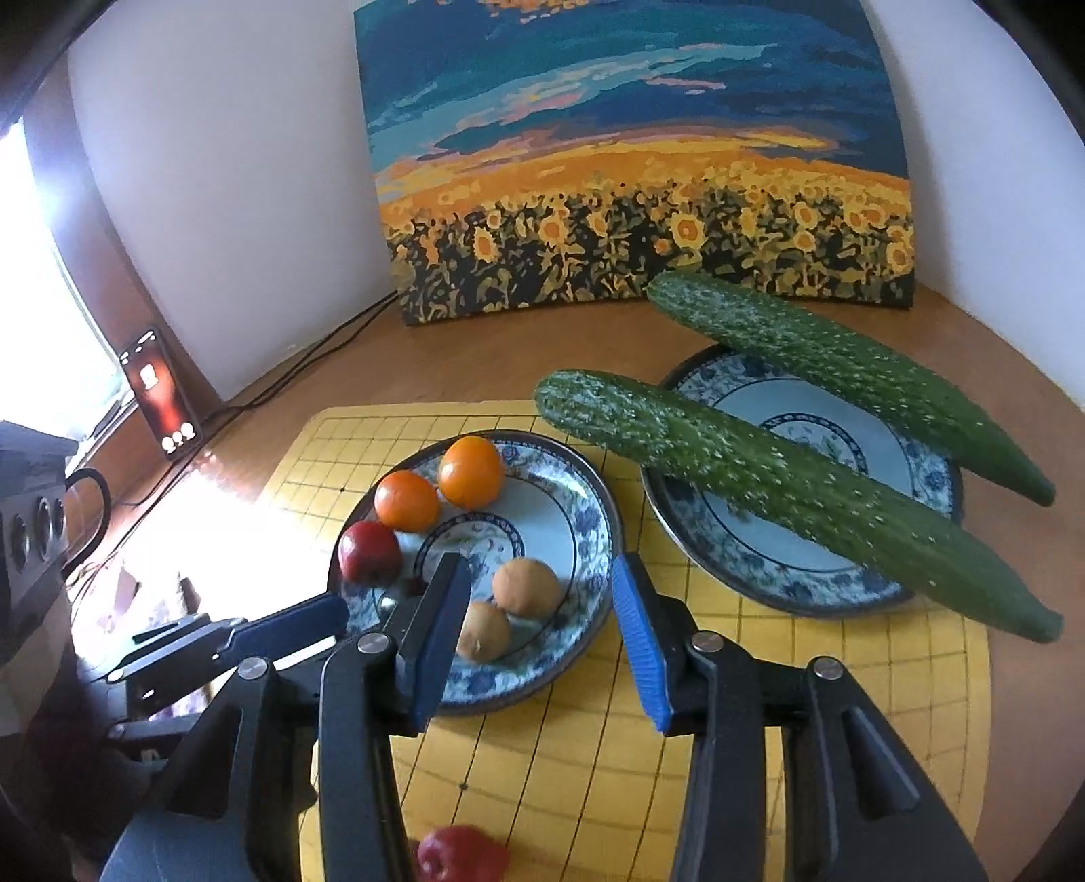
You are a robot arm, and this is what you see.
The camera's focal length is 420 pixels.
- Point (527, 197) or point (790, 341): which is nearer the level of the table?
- Point (790, 341)
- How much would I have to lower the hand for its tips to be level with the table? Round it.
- Around 5 centimeters
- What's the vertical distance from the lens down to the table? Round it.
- Around 17 centimeters
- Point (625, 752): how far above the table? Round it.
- Around 0 centimeters
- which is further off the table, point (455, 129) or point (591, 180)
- Point (455, 129)
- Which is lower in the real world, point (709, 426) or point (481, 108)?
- Point (709, 426)
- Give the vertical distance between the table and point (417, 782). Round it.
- Around 0 centimeters
